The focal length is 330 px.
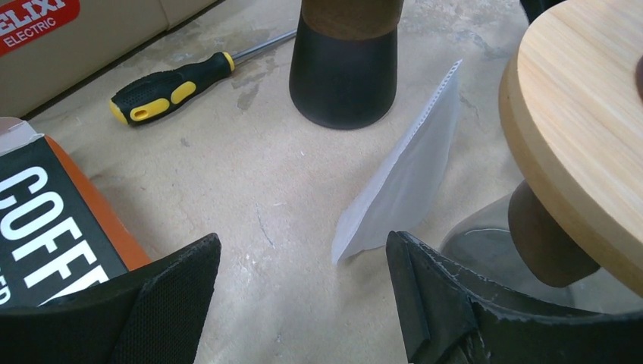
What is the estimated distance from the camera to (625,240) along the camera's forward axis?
6.4cm

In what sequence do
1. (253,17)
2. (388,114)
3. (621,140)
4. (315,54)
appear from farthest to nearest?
(253,17), (388,114), (315,54), (621,140)

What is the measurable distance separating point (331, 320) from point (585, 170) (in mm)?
149

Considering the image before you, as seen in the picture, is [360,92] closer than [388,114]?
Yes

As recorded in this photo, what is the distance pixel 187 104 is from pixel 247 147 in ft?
0.237

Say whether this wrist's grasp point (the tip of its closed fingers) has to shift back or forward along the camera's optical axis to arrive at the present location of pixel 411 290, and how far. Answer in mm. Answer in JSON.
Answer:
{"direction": "back", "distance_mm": 36}

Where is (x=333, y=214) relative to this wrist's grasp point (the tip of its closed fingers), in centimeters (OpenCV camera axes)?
(1.2, -0.4, 7.1)

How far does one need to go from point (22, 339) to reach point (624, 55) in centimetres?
14.6

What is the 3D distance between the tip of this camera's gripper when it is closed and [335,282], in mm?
60

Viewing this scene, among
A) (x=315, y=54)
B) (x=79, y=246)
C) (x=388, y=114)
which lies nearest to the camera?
(x=79, y=246)

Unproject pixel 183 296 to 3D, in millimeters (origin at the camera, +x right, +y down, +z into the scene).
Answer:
(-45, 36, 103)

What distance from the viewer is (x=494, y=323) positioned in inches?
2.42

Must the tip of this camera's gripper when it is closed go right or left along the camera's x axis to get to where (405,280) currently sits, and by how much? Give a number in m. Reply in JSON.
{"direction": "right", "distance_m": 0.037}

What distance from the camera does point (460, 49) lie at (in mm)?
324

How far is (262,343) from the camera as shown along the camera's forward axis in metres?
0.176

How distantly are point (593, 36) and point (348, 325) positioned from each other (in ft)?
0.540

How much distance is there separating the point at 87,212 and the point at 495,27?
398 mm

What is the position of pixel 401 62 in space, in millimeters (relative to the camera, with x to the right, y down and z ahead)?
(72, -117, 310)

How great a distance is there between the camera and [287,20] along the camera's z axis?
342 mm

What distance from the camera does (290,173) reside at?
237 mm

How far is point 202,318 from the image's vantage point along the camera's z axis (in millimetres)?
122

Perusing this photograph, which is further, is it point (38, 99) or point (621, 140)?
point (38, 99)

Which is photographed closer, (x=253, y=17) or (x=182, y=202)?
(x=182, y=202)

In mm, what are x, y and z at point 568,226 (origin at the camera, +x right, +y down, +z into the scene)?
(55, 9, 73)

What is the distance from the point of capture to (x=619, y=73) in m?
0.085

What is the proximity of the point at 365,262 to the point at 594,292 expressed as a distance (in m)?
0.139

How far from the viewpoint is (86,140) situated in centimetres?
24.8
